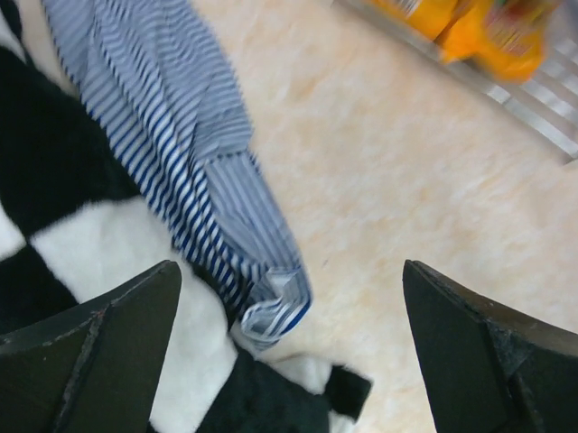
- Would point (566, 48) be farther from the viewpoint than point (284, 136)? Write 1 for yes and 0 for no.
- 1
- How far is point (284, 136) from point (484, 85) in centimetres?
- 33.3 cm
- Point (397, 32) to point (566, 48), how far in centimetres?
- 32.1 cm
